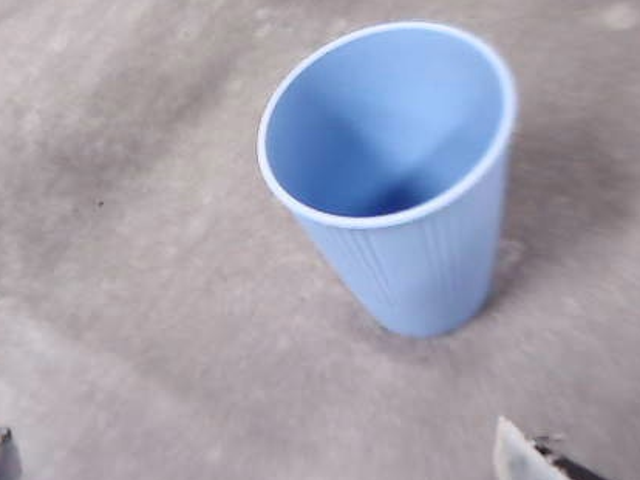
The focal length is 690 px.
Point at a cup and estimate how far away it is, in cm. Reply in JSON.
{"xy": [384, 133], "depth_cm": 27.8}
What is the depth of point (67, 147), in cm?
43.3
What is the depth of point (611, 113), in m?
0.32
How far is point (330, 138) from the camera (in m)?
0.27
